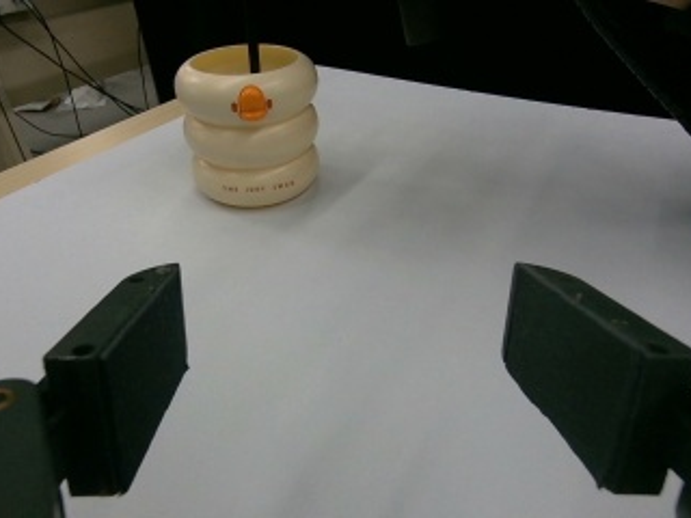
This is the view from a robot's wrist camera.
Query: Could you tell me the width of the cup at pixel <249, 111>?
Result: 97 millimetres.
